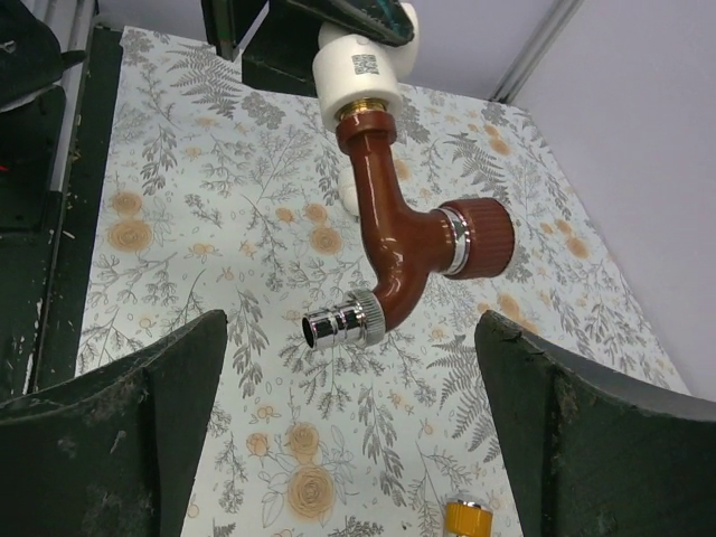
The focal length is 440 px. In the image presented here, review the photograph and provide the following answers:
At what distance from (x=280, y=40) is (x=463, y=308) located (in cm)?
37.6

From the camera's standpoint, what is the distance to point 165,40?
0.602 metres

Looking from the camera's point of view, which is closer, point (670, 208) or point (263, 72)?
point (263, 72)

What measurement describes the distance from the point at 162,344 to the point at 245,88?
1.868ft

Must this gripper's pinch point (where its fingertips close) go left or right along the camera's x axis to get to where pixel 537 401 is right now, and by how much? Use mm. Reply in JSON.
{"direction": "right", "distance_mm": 44}

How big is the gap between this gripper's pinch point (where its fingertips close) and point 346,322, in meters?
0.018

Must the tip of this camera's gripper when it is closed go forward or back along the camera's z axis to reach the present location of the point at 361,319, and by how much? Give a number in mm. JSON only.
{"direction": "forward", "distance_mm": 20}

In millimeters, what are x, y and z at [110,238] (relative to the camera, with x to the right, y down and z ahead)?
(-235, -30, 416)

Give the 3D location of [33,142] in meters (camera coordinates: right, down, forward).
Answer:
(-0.317, -0.125, 0.425)

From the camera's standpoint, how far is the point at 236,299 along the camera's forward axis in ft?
1.399

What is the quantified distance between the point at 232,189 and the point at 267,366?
8.43 inches

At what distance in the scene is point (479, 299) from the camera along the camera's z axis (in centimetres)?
53.6

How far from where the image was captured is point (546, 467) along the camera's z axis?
9.7 centimetres

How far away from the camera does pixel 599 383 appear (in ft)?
0.280

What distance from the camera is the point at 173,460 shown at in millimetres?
107

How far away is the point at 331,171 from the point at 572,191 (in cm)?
43.9

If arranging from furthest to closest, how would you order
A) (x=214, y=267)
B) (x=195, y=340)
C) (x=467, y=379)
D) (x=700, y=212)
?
1. (x=700, y=212)
2. (x=467, y=379)
3. (x=214, y=267)
4. (x=195, y=340)

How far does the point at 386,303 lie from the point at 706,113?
633 millimetres

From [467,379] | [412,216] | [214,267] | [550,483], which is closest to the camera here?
[550,483]

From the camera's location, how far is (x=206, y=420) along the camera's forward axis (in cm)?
13.0

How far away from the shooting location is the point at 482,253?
0.199m

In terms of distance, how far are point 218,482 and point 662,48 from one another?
2.552ft

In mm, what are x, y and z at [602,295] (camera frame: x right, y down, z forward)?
(351, 37, 620)

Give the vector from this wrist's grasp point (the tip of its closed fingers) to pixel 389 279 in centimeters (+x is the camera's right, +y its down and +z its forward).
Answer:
(1.6, -1.4, 3.0)

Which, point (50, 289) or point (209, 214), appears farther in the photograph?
point (209, 214)

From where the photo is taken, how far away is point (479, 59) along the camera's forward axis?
32.37 inches

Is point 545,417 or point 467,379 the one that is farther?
point 467,379
